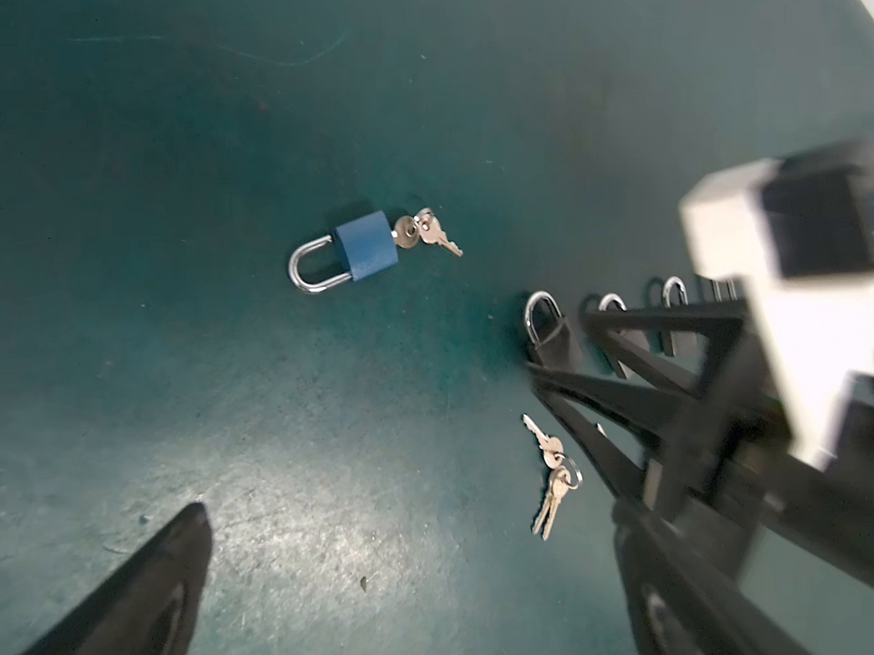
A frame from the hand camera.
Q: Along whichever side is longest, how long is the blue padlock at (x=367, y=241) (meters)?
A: 0.049 m
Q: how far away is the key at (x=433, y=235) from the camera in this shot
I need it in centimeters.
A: 22.6 cm
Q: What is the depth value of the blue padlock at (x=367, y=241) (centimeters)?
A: 20.0 cm
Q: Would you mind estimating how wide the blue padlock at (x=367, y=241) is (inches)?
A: 0.9 in
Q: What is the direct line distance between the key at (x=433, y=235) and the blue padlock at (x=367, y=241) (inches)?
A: 1.6 in
